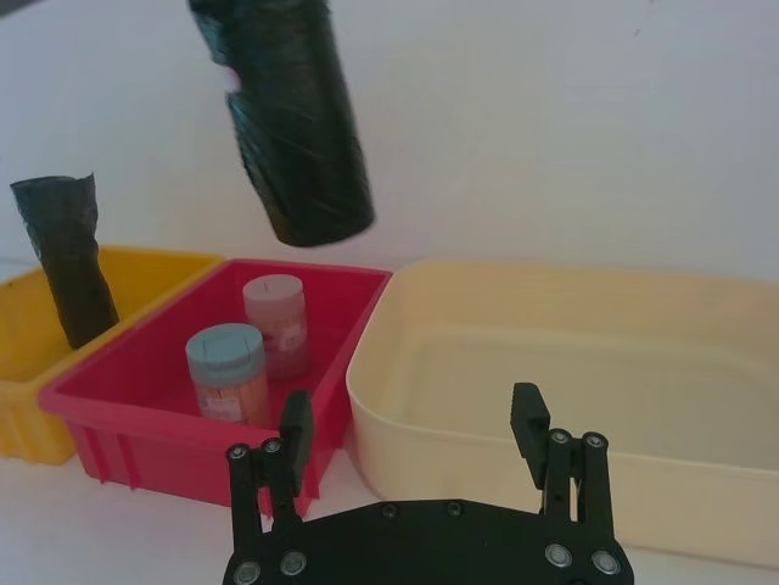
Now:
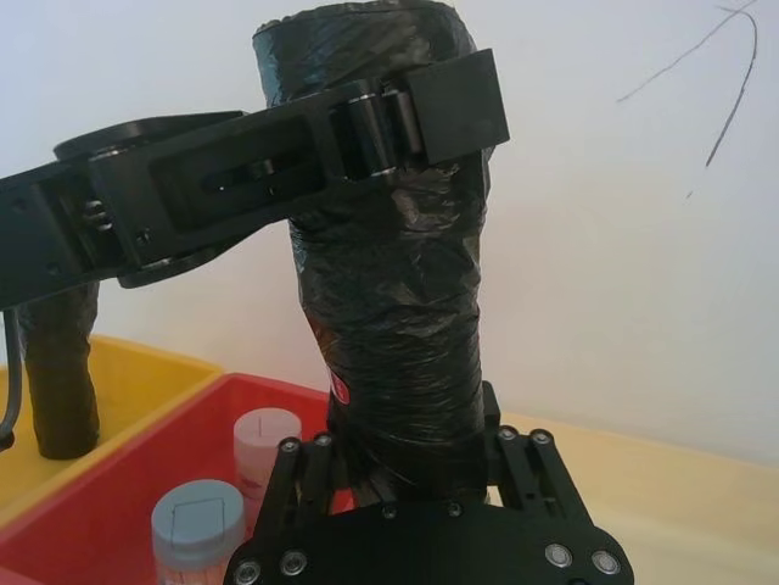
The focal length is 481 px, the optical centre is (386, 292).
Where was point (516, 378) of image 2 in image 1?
[492, 230]
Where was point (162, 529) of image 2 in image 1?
[197, 355]
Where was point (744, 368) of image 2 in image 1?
[690, 191]
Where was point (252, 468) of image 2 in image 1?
[263, 321]
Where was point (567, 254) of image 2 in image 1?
[528, 102]
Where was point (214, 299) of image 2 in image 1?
[204, 197]
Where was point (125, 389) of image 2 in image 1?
[135, 288]
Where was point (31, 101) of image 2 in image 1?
out of view
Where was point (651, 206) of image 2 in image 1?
[601, 43]
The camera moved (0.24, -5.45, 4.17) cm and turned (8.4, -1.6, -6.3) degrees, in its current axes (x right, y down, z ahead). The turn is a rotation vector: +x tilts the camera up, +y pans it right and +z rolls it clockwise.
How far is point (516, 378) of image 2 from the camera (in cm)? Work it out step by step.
Match in image 1: (492, 230)
Lens distortion: small
With the camera's turn undone = (492, 230) rotated by (-8.4, 1.6, 6.3) degrees = (508, 313)
Disparity in y = 313 - 378 = -65 px
Pixels from centre = 313 - 292 = 21 px
Depth = (focal length * move down - pixels from centre * move ahead) / disparity = (481 * (-5.45) - 21 * 4.17) / (-65) = (-2621.45 - 87.57) / (-65) = -2709.02 / (-65) = 41.7 cm
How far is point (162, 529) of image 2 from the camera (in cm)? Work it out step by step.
Match in image 1: (197, 355)
Lens distortion: small
With the camera's turn undone = (197, 355) rotated by (-8.4, 1.6, 6.3) degrees = (198, 406)
Disparity in y = 406 - 529 = -123 px
Pixels from centre = 406 - 292 = 114 px
Depth = (focal length * move down - pixels from centre * move ahead) / disparity = (481 * (-5.45) - 114 * 4.17) / (-123) = (-2621.45 - 475.38) / (-123) = -3096.83 / (-123) = 25.2 cm
